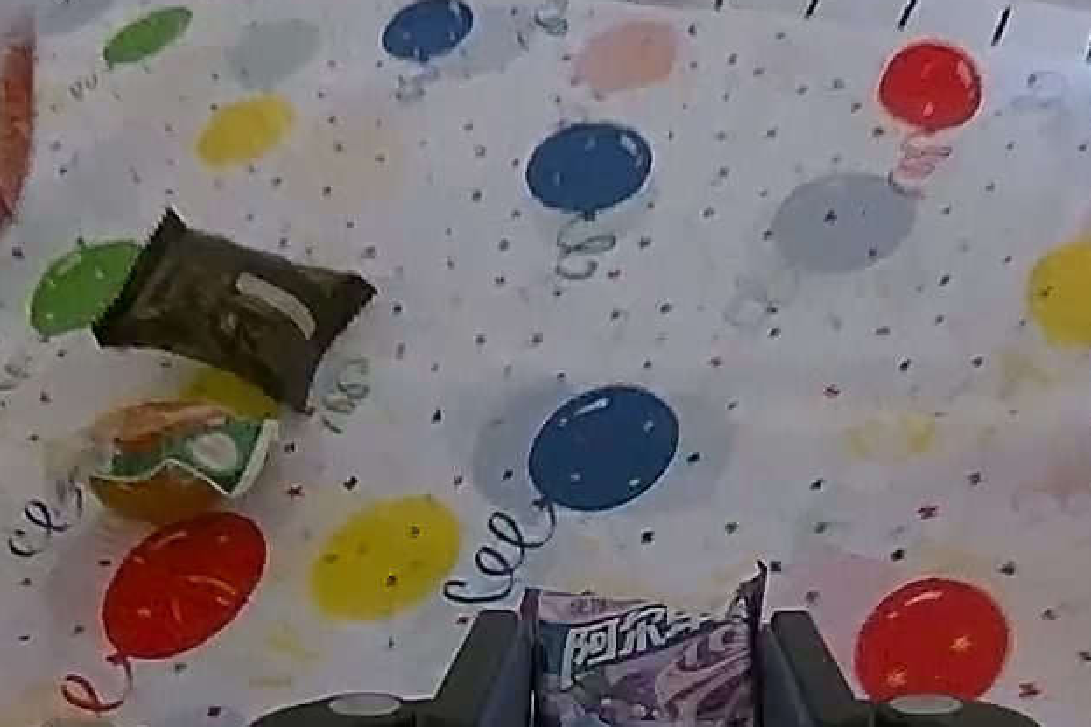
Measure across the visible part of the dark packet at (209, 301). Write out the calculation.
Actual size ≈ 6.5 cm
Edge pixels: (130, 270), (328, 349)
Size in the image = sqrt((328 - 130)^2 + (349 - 270)^2) = 213 px
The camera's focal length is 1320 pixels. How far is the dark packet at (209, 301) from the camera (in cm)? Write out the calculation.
Depth = focal length * actual size / size in the image = 1320 * 6.5 / 213 = 40.3 cm
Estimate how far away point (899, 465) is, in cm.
34.6
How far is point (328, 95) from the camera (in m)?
0.504
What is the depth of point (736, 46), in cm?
49.8
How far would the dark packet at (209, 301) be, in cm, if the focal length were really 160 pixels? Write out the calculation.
Depth = focal length * actual size / size in the image = 160 * 6.5 / 213 = 4.9 cm
